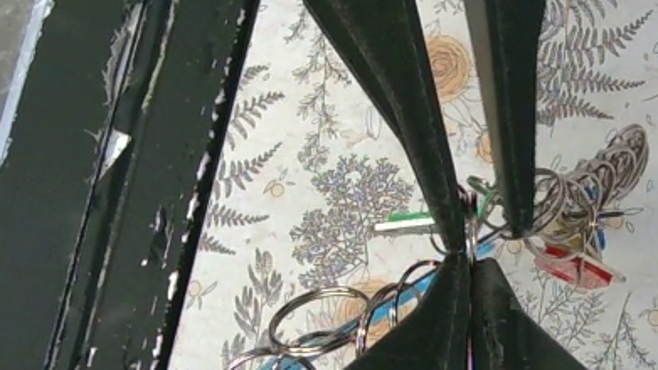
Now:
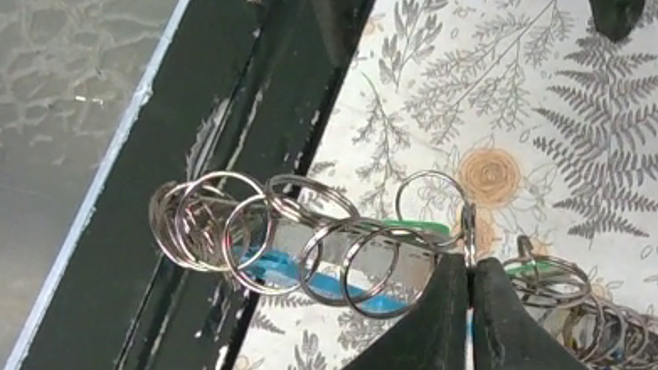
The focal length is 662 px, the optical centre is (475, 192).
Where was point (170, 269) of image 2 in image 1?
[104, 198]
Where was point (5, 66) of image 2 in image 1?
out of view
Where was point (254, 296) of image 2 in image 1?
[199, 218]
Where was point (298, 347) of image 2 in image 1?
[251, 266]
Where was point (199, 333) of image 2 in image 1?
[145, 262]
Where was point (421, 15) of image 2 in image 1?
out of view
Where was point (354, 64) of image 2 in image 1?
out of view
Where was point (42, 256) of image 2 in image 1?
out of view
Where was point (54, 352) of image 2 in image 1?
out of view
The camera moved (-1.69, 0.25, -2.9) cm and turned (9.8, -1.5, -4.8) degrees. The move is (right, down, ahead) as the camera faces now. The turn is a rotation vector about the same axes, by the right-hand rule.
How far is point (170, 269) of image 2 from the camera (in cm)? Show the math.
Same point in image 1: (104, 198)
Lens distortion: small
Without the rotation = (104, 198) rotated by (-9.8, 1.5, 4.8) degrees = (118, 281)
Shift in x = 118 - 170 = -52 px
Pixels from centre = 118 - 475 = -357 px
Depth = (focal length × move right - pixels from centre × move ahead) / shift = (662 × (-1.69) - (-357) × (-2.9)) / (-52) = (-1118.78 - 1035.3) / (-52) = -2154.08 / (-52) = 41.4 cm
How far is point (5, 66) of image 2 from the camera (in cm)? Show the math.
Same point in image 1: out of view, so can't triangulate
Depth by eye ≈ 45.9 cm
